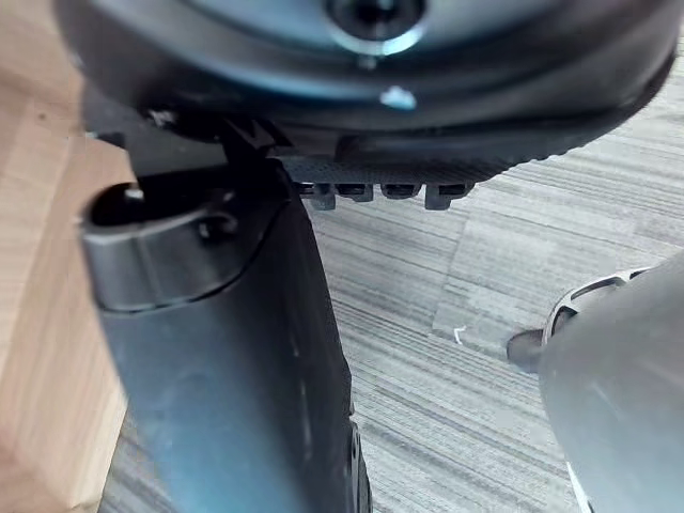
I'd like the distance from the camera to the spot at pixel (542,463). 48.8 centimetres.
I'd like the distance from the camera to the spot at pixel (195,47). 3.8 centimetres.
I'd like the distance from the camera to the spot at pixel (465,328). 54.3 centimetres.
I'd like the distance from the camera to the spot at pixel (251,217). 4.7 centimetres.
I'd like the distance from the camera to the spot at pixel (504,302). 52.6 centimetres.
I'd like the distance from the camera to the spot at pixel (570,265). 50.0 centimetres.
